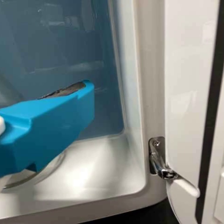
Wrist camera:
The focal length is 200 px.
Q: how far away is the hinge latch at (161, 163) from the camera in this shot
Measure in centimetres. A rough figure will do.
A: 14 centimeters.
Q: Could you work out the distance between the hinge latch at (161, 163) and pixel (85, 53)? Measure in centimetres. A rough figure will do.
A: 13 centimeters.
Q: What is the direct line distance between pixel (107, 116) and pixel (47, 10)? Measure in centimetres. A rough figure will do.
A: 12 centimeters.
